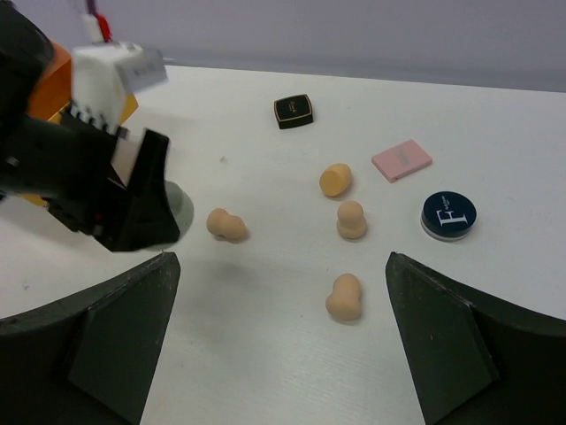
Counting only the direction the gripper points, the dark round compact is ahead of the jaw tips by 20.0 cm.
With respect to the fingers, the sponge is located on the right.
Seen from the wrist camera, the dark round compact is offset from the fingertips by 21.1 cm to the right.
